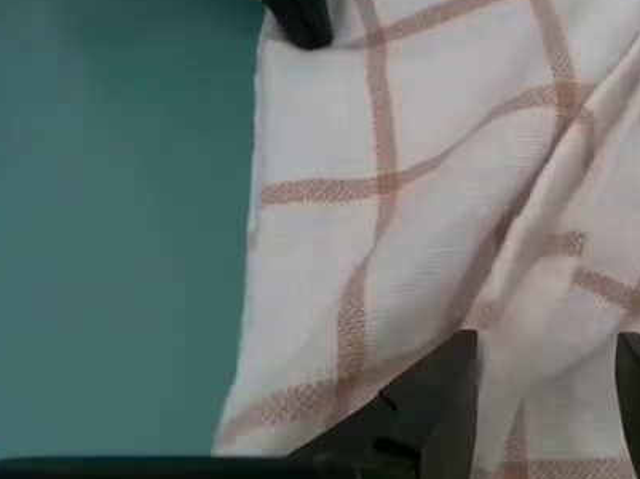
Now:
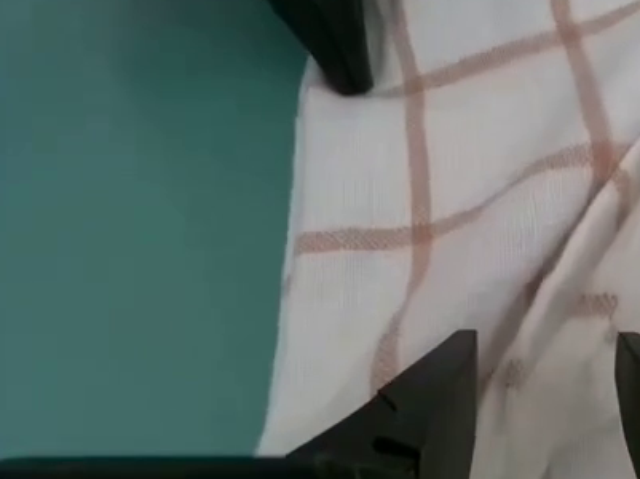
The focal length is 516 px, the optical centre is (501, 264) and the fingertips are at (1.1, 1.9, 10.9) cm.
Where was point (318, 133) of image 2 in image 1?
[278, 86]
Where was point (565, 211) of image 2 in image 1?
[531, 152]
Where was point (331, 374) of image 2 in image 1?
[299, 323]
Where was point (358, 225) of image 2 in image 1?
[323, 177]
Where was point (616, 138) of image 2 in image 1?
[581, 79]
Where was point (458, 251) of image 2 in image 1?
[425, 197]
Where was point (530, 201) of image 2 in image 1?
[495, 144]
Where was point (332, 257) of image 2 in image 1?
[298, 208]
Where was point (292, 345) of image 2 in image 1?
[259, 296]
